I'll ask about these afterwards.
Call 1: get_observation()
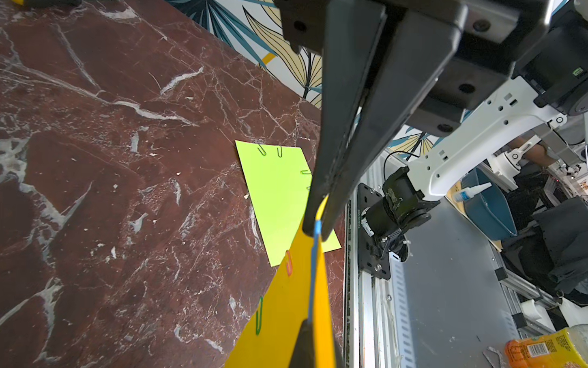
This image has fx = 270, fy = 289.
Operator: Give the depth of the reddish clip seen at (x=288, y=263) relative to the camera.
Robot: ~13.4 cm
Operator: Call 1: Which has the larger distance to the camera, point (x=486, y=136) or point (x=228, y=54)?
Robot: point (x=228, y=54)
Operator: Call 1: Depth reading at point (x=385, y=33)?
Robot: ~10.1 cm
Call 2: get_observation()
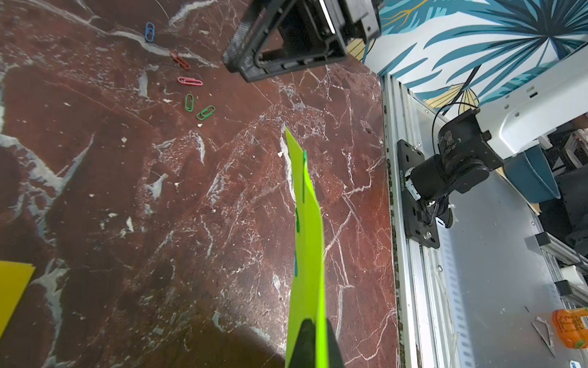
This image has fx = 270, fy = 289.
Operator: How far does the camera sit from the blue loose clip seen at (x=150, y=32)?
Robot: ~33.6 cm
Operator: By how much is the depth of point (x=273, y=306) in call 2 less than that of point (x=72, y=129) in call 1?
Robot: 8.5 cm
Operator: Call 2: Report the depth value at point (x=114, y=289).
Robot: ~21.6 cm
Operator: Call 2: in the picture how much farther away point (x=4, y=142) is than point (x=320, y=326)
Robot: ~13.6 cm
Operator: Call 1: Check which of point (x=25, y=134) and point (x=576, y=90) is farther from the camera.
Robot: point (x=25, y=134)
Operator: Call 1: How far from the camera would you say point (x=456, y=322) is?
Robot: ~53.7 cm
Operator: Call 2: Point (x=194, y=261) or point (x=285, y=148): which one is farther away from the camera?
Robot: point (x=285, y=148)
